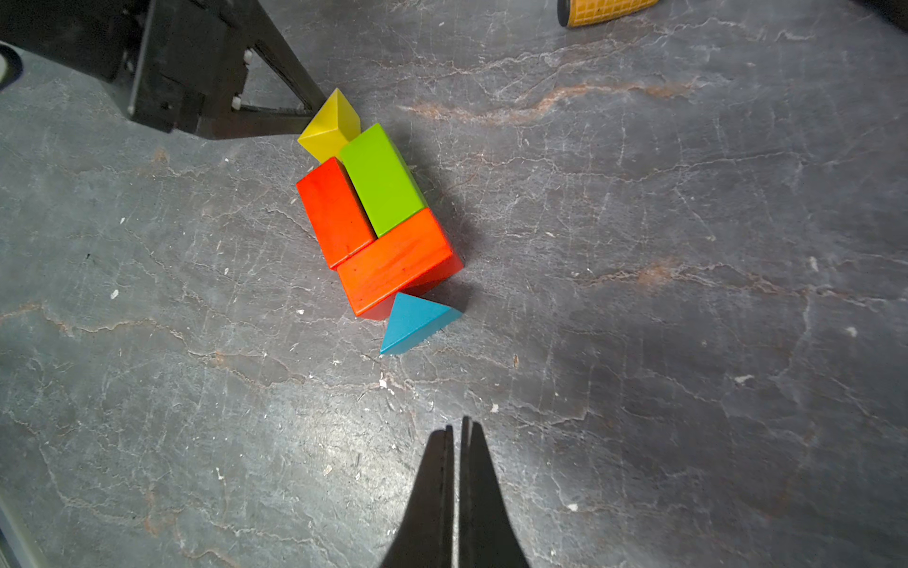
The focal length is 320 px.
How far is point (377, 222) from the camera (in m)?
0.17
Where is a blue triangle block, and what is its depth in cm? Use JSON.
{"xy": [417, 318], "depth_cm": 15.7}
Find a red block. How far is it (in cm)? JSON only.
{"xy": [342, 227], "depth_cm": 17.8}
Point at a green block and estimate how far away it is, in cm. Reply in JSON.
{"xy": [392, 199], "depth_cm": 17.4}
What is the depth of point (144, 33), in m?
0.13
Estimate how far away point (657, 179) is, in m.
0.17
